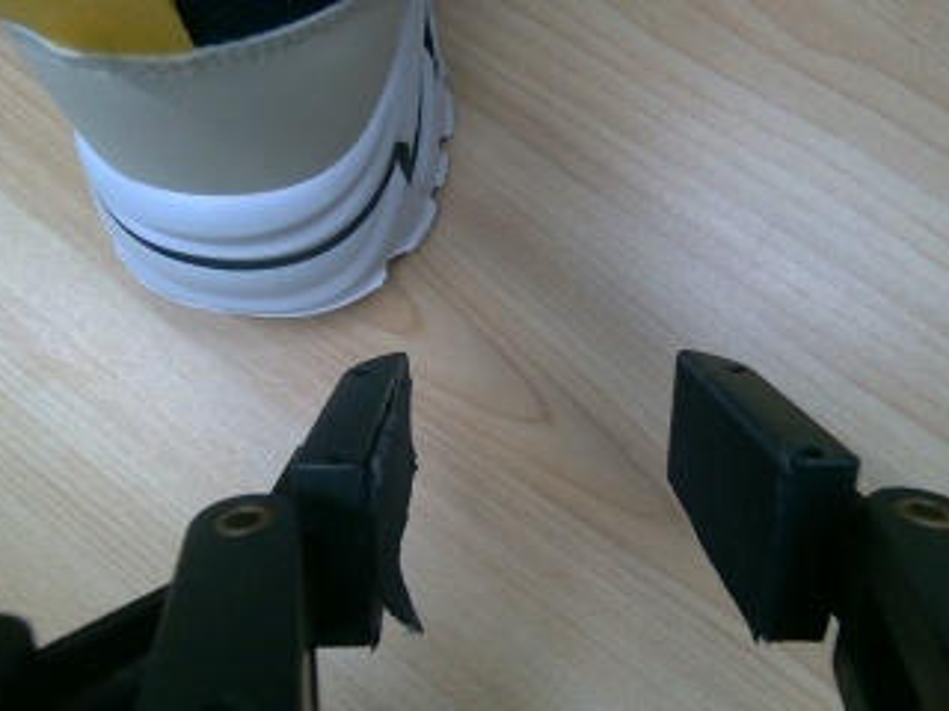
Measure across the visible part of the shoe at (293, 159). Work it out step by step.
Actual size ~ 7.5 cm
Endpoints: (86, 175), (441, 149)
Size in the image = sqrt((441 - 86)**2 + (175 - 149)**2) = 356 px
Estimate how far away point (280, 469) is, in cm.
15.8
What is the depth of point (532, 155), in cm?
16.7
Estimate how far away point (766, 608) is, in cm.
7.5
